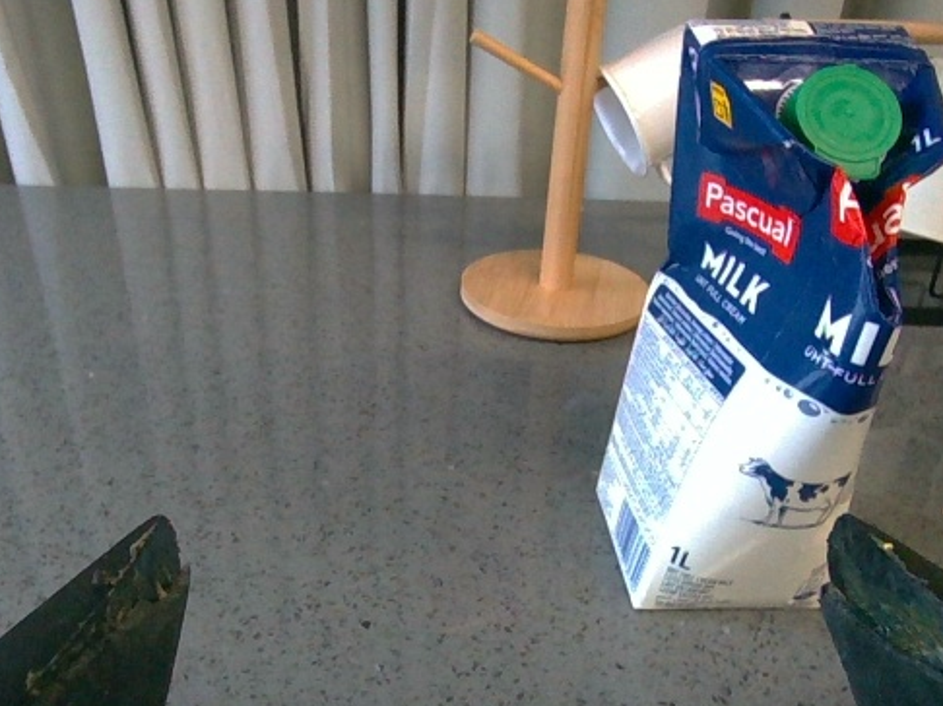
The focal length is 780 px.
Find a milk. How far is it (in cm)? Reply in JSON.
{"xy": [769, 324], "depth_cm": 23.3}
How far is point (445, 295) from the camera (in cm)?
53.8
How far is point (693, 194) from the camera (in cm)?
26.4
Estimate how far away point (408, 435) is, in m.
0.390
